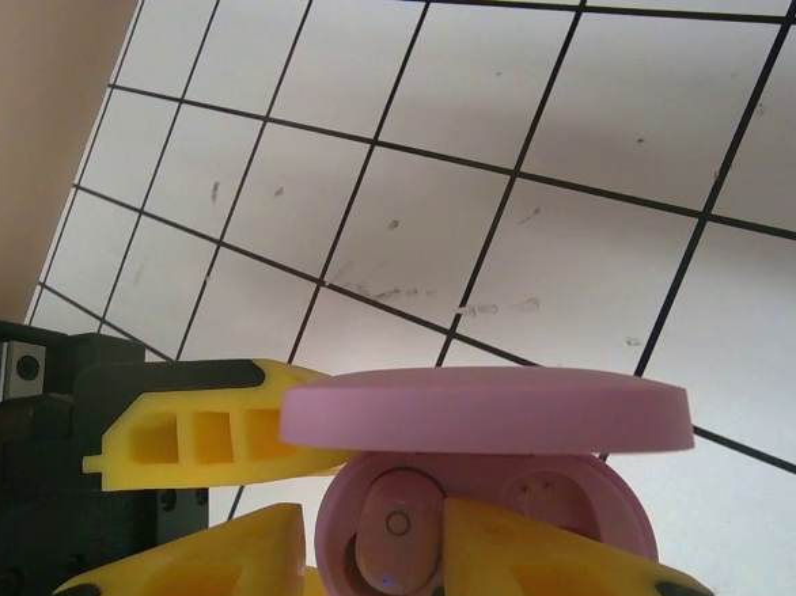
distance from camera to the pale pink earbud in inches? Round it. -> 4 inches
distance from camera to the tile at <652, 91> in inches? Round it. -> 11 inches
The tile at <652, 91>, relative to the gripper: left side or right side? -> right
